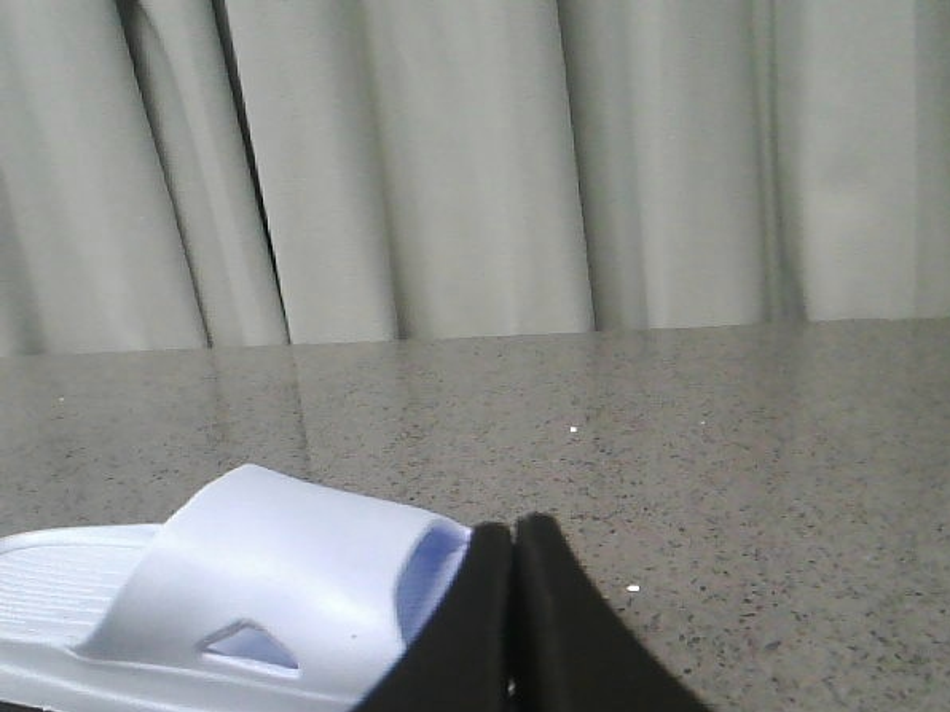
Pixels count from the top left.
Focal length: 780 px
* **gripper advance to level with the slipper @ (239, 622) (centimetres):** 9.4
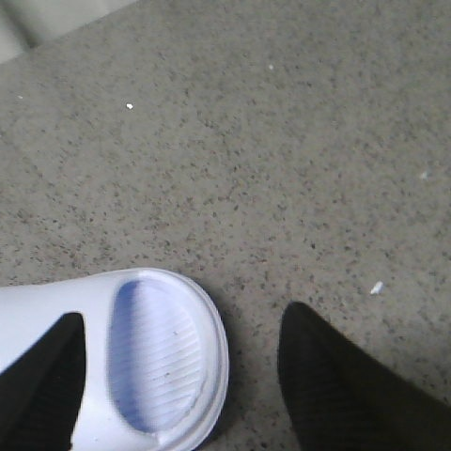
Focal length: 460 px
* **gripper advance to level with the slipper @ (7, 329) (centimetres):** 8.8
